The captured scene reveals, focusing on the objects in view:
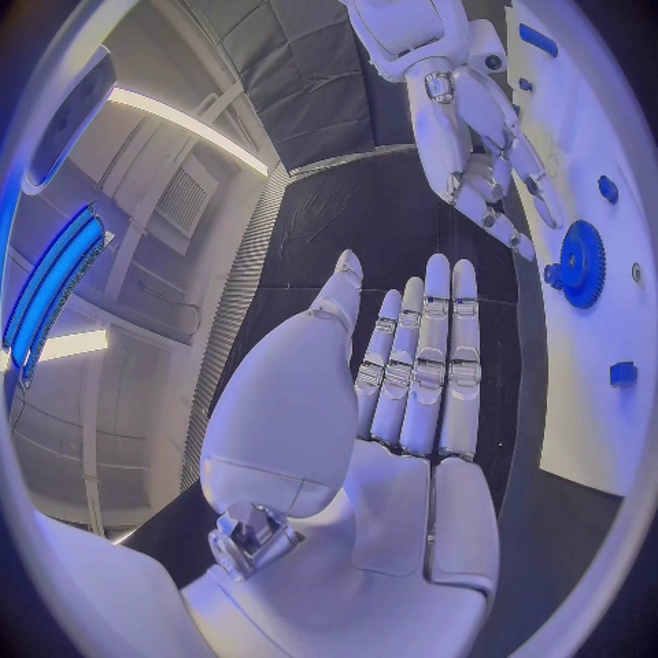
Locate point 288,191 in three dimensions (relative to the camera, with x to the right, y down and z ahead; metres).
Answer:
(-0.338, -0.882, 1.265)

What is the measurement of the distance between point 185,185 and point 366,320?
2053 millimetres

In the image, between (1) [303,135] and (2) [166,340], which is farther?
(2) [166,340]

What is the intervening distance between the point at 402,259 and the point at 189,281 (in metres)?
1.82

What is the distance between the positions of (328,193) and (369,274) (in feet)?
1.94

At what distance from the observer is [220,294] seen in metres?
1.31

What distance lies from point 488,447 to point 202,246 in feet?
7.74

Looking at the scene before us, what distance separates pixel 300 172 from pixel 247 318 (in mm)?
1011

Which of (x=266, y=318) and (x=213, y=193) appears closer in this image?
(x=266, y=318)

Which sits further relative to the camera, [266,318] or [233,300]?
[233,300]

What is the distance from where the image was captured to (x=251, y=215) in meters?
1.45

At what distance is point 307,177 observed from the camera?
1.20 meters

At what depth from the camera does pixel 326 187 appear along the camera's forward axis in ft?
3.51

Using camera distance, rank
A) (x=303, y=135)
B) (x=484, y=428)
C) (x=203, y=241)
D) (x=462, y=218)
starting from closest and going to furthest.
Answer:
(x=484, y=428)
(x=462, y=218)
(x=303, y=135)
(x=203, y=241)

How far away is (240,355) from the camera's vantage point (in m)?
1.02

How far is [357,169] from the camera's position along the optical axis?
1.00 metres

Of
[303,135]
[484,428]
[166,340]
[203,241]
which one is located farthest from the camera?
[203,241]

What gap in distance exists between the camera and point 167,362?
1228 millimetres

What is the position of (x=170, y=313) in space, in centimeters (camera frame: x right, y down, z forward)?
(-150.9, -14.5, 134.8)

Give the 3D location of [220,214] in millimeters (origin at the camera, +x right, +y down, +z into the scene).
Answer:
(-1220, -1032, 1654)

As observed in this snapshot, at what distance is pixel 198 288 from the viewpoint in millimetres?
1419

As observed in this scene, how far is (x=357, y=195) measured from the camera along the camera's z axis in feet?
3.08

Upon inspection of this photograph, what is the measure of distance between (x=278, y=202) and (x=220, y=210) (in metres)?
0.95
